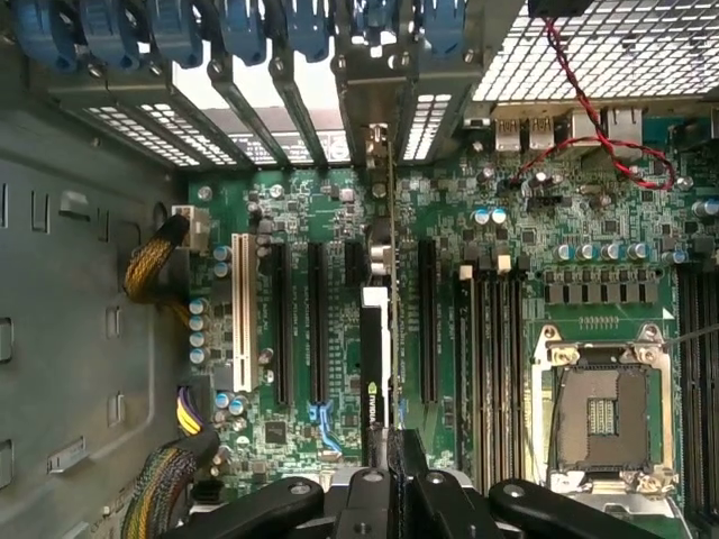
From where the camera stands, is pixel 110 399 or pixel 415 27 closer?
pixel 415 27

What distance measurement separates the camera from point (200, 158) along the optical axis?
0.229 meters

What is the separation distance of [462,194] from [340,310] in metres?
0.095

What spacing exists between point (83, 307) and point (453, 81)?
0.162m

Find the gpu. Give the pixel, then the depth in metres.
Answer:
[381,337], 0.183 metres

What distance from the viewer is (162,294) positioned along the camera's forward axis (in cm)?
22.2

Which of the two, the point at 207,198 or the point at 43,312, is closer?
the point at 43,312

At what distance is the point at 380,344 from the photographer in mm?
183

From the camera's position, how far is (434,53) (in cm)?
13.9

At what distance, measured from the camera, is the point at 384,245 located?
0.193 meters

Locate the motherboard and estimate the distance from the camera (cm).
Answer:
(337, 372), 25.0 cm

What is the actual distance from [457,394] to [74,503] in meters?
0.184

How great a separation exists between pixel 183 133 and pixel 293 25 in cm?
8.3

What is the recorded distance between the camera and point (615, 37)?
155 mm

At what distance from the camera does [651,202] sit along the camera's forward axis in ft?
0.806

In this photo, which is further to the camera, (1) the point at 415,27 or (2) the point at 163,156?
(2) the point at 163,156

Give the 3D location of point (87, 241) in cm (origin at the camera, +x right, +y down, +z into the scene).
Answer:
(-11.0, -1.3, 17.7)

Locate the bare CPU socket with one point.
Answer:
(602, 416)

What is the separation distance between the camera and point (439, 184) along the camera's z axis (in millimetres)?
250

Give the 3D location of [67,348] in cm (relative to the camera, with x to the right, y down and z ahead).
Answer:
(-10.9, 2.8, 16.4)
